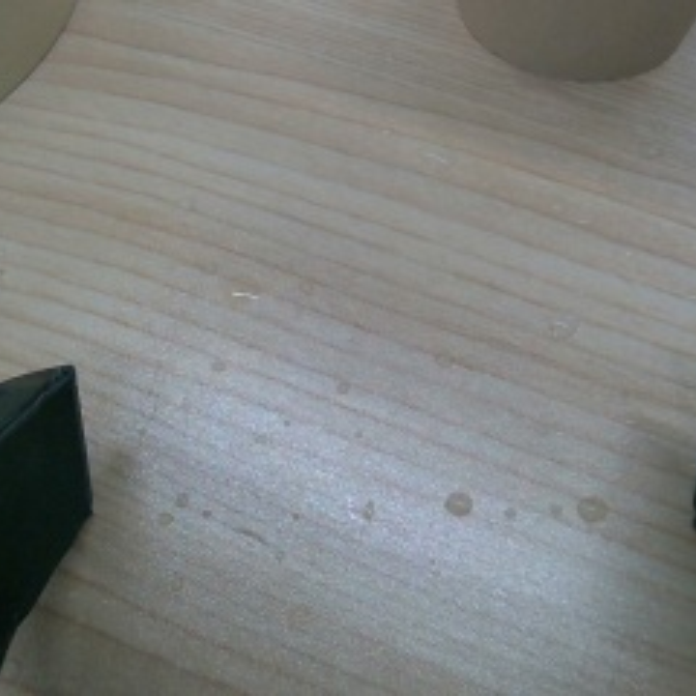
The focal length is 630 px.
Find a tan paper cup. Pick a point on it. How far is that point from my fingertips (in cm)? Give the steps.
Where the fingertips would meet: at (384, 384), depth ≈ 11.2 cm
Tan paper cup: at (572, 39), depth ≈ 12.9 cm
Ahead = object depth - fingertip depth = 12.9 - 11.2 = 1.7 cm
Right of the fingertips ≈ 4.0 cm
Down from the fingertips ≈ -7.0 cm
Distance = √(ahead² + right² + down²) = √(1.7² + 4.0² + (-7.0)²) = 8.2 cm
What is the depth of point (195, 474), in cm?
10.1
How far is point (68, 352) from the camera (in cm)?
11.1
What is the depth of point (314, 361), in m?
0.109
